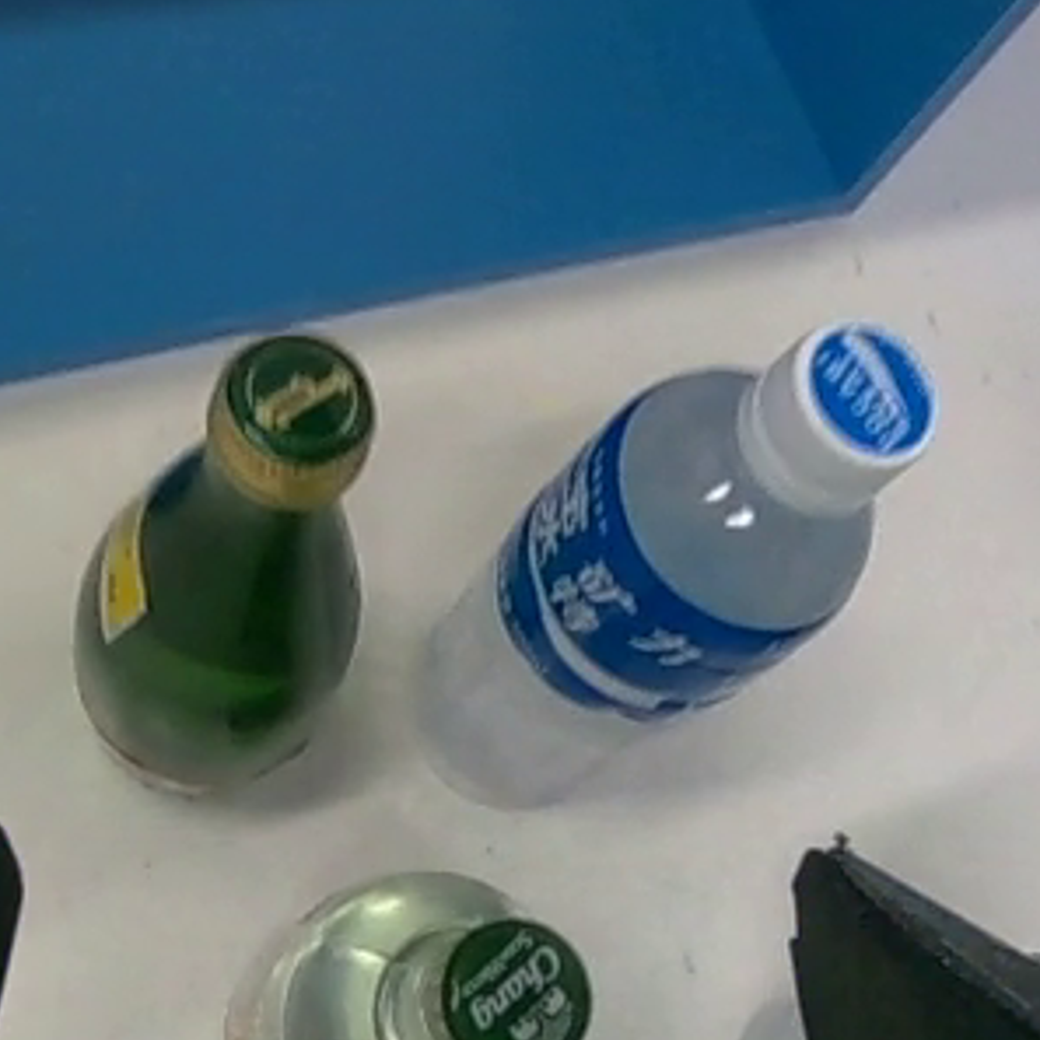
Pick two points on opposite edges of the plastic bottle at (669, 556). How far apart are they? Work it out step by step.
Physical span ~ 5.8 cm
Endpoints: (583, 452), (762, 667)
Span in pixels = sqrt((762 - 583)**2 + (667 - 452)**2) = 280 px
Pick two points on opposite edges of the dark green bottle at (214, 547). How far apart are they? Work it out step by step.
Physical span ~ 5.7 cm
Endpoints: (133, 501), (354, 629)
Span in pixels = sqrt((354 - 133)**2 + (629 - 501)**2) = 255 px
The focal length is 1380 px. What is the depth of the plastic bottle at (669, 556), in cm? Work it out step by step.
Depth = focal length * physical span / span in pixels = 1380 * 5.8 / 280 = 28.6 cm
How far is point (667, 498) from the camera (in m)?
0.267
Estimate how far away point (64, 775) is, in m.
0.383
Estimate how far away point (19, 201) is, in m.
0.414
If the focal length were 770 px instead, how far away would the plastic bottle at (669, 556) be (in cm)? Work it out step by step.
Depth = focal length * physical span / span in pixels = 770 * 5.8 / 280 = 15.9 cm
